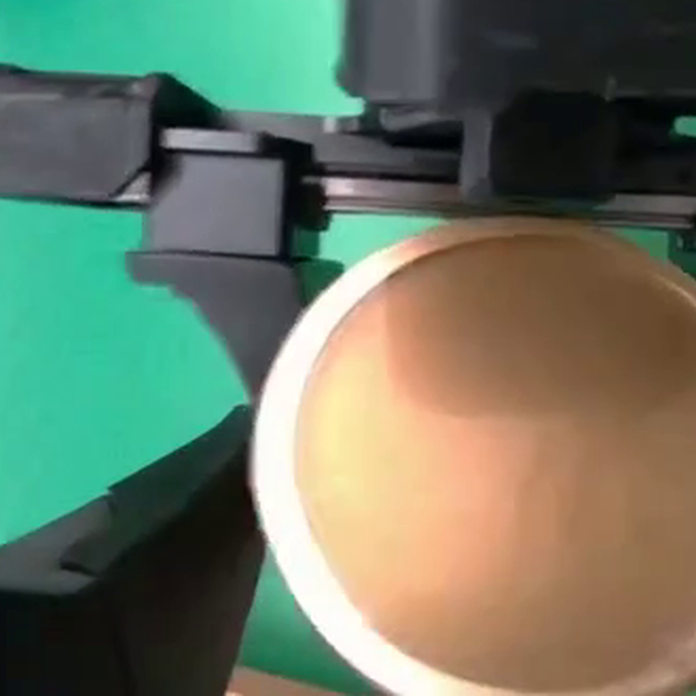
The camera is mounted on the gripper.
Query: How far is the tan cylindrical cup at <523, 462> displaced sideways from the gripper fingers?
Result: right 0.2 cm
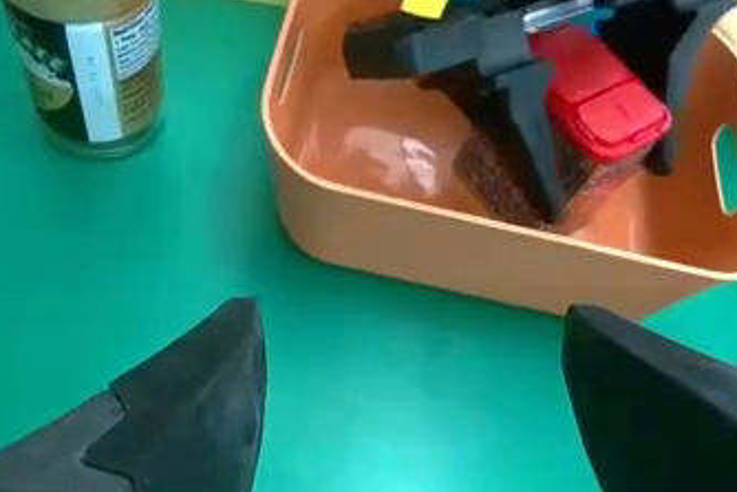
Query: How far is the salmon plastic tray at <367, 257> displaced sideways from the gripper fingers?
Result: left 0.6 cm
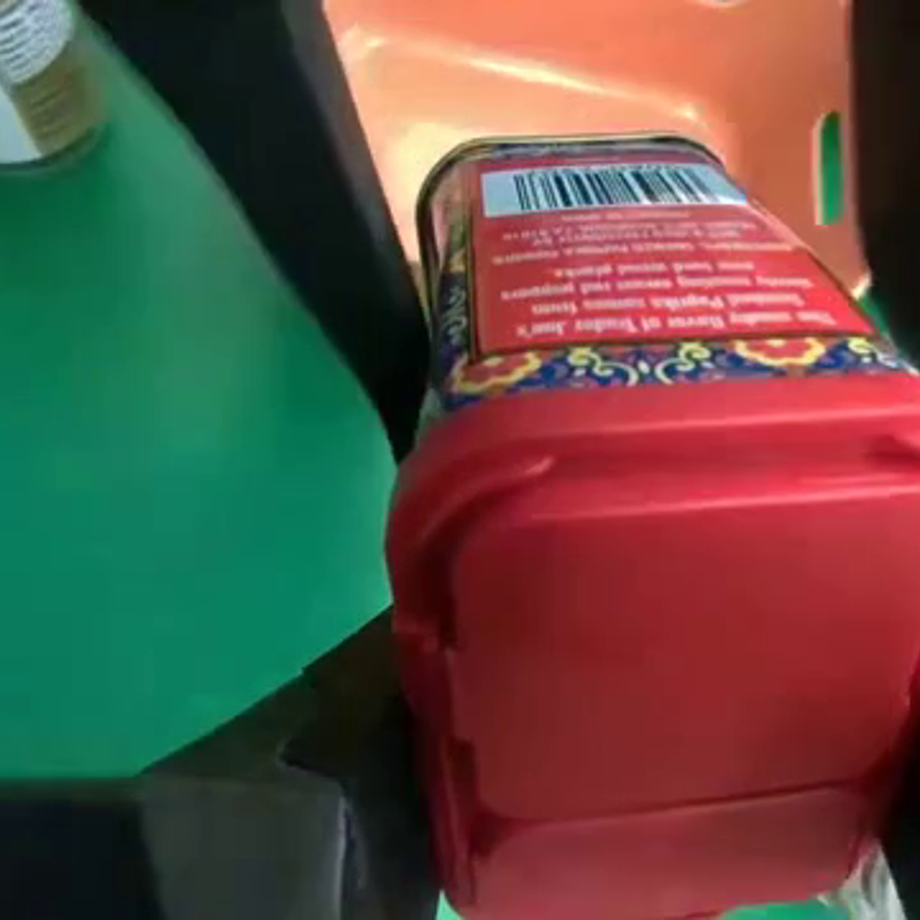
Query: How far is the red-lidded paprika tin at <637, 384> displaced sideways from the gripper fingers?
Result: left 0.6 cm
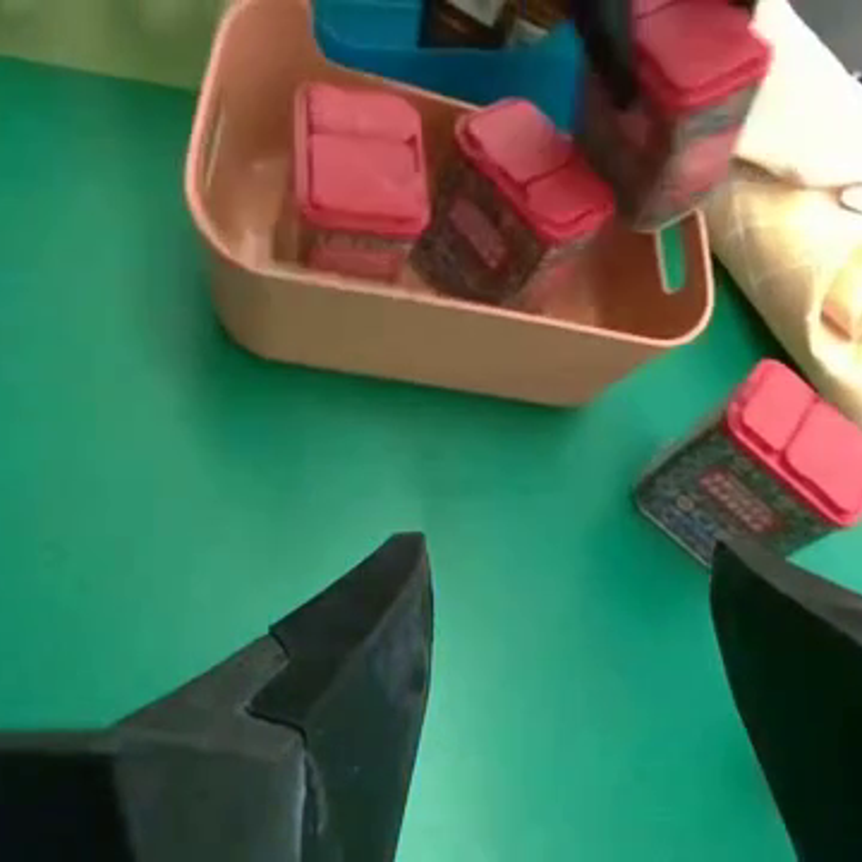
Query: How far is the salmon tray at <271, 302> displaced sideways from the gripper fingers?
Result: left 9.6 cm
